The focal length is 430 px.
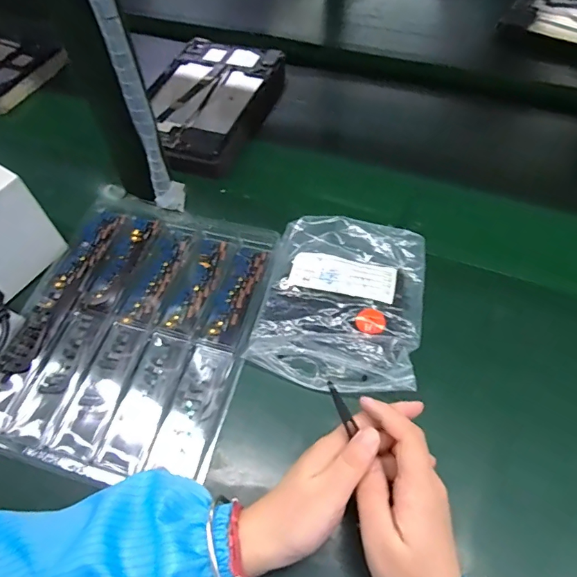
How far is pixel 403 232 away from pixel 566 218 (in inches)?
12.68

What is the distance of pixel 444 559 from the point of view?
0.249 metres

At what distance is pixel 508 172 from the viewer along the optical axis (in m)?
1.051

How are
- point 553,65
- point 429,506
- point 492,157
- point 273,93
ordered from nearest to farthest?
point 429,506 → point 273,93 → point 553,65 → point 492,157

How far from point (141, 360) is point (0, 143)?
0.452 metres

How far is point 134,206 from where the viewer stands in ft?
1.589

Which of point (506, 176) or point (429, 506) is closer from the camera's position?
point (429, 506)

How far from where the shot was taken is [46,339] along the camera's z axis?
38.8cm

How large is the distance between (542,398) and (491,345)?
0.303 feet

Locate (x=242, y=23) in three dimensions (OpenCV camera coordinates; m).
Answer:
(-0.153, -0.872, 1.450)

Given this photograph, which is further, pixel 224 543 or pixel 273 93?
pixel 273 93

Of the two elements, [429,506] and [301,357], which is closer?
[429,506]

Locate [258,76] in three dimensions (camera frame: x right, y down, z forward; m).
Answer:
(-0.044, -0.296, 0.614)

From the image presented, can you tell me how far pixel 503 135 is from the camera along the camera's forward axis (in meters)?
1.007

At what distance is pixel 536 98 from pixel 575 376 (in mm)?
648

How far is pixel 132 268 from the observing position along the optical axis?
0.434 meters

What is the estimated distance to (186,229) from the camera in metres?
0.466

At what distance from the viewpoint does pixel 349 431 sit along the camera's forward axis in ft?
0.905

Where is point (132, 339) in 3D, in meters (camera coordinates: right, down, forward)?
(-0.145, 0.048, 0.392)

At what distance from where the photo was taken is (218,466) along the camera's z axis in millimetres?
335

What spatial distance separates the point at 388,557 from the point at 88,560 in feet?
0.569

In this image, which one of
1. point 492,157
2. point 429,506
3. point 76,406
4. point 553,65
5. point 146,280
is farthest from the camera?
point 492,157

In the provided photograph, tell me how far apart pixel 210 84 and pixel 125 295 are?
34.5 cm
